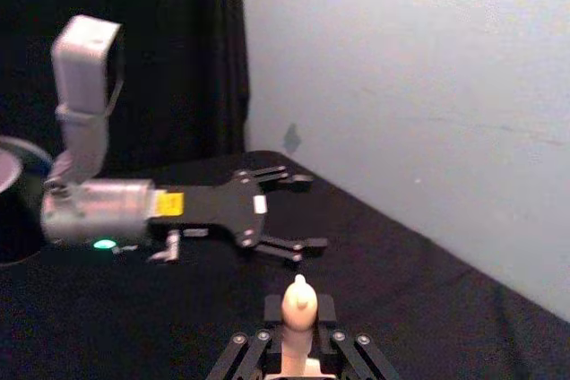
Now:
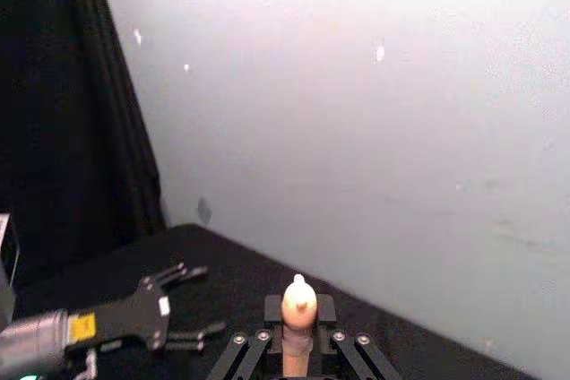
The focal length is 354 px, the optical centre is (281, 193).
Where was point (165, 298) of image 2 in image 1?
[261, 197]
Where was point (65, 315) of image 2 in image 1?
[153, 187]
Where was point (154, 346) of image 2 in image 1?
[244, 243]
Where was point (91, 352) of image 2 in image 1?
[174, 233]
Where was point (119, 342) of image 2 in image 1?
[205, 230]
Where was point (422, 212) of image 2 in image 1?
out of view
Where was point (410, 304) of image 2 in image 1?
[539, 285]
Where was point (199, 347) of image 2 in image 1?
[295, 258]
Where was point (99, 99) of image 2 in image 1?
[207, 0]
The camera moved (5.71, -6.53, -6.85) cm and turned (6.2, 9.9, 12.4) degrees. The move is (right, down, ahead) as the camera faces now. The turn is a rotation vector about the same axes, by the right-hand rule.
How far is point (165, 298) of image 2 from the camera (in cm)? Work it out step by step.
Same point in image 1: (261, 197)
Lens distortion: small
Corrected for the turn = (261, 197) rotated by (-6.2, -9.9, -12.4) degrees = (204, 247)
Shift in y = 247 - 298 = -51 px
Pixels from centre = 247 - 193 = 54 px
Depth = (focal length · move down - pixels from centre · move ahead) / shift = (354 · (-6.53) - 54 · (-6.85)) / (-51) = (-2311.62 - (-369.9)) / (-51) = -1941.72 / (-51) = 38.1 cm
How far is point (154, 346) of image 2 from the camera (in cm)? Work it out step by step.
Same point in image 1: (244, 243)
Lens distortion: small
Corrected for the turn = (244, 243) rotated by (-6.2, -9.9, -12.4) degrees = (196, 299)
Shift in y = 299 - 346 = -47 px
Pixels from centre = 299 - 193 = 106 px
Depth = (focal length · move down - pixels from centre · move ahead) / shift = (354 · (-6.53) - 106 · (-6.85)) / (-47) = (-2311.62 - (-726.1)) / (-47) = -1585.52 / (-47) = 33.7 cm
